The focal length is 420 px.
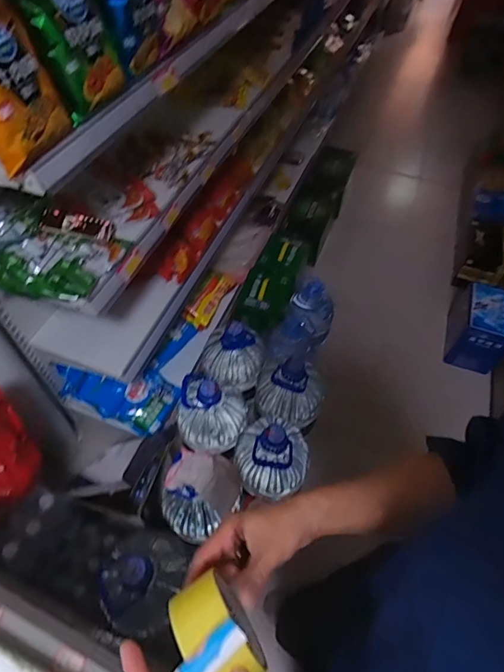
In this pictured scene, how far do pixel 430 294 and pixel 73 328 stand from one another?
5.393ft

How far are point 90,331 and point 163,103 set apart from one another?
70.5 centimetres

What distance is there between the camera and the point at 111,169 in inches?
44.30

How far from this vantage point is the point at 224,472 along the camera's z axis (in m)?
1.127

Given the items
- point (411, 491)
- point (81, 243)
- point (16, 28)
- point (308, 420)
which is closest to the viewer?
point (411, 491)

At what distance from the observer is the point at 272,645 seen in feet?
4.041

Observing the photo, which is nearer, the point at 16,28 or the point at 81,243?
the point at 16,28

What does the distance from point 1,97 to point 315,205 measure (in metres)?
1.841

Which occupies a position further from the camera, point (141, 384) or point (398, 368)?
point (398, 368)

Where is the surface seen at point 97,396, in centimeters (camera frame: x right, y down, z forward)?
(-50.6, 19.8, 136.4)

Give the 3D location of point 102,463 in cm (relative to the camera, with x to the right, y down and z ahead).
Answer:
(-43.9, 37.2, 123.1)

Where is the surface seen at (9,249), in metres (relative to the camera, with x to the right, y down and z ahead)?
(-0.515, -0.183, 0.872)

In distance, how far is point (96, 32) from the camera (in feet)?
2.136

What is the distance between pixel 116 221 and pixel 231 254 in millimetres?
806

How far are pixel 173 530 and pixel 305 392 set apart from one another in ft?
1.741

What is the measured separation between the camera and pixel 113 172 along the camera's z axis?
113.1 centimetres

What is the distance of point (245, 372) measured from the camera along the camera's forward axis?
1448mm

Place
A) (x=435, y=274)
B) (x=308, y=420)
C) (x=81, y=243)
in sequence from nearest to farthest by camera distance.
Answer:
(x=81, y=243), (x=308, y=420), (x=435, y=274)

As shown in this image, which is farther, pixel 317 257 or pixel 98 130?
pixel 317 257

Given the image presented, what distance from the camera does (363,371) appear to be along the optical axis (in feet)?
7.480

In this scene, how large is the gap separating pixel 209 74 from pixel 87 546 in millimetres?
1512

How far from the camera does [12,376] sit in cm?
113.4

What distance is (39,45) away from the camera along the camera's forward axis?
60.8 centimetres
